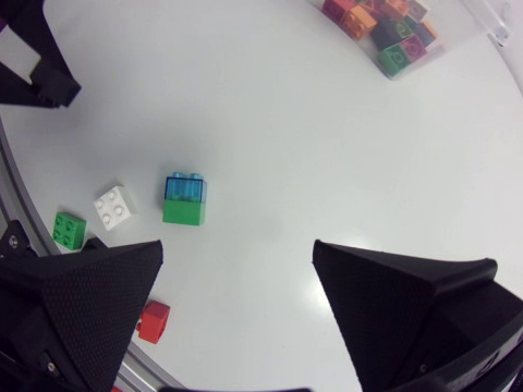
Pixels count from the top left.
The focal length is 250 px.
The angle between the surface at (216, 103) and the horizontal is 0 degrees.
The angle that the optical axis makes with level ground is 84 degrees.
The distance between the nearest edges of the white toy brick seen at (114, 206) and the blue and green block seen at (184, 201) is 1.3 in.
